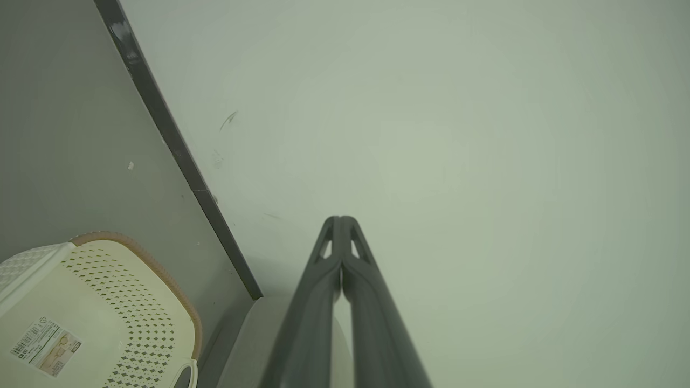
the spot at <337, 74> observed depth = 474 mm
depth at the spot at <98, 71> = 442 mm
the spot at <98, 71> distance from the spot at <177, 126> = 160 mm
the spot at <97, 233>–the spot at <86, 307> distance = 191 mm
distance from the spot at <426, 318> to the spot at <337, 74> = 762 mm
